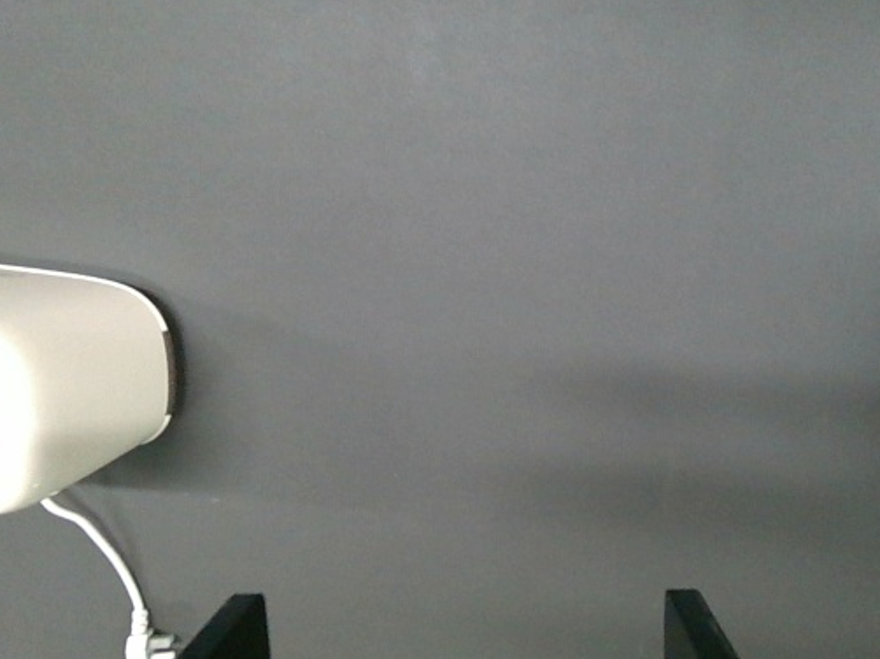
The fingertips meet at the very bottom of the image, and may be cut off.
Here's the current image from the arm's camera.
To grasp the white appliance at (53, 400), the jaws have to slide left.
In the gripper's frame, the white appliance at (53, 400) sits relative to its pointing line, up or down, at 2.7 centimeters up.
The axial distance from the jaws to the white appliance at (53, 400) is 25.7 centimeters.
